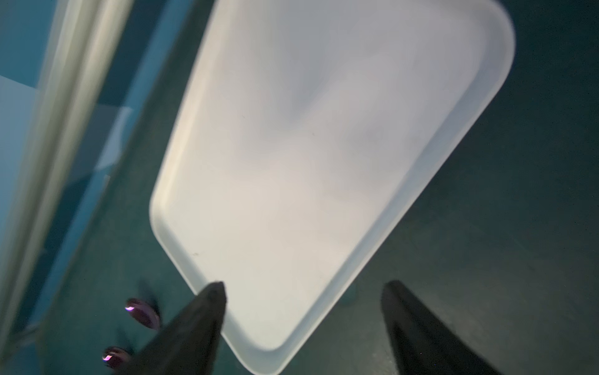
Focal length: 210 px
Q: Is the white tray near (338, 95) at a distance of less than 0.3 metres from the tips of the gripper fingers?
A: yes
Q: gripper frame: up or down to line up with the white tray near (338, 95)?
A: up
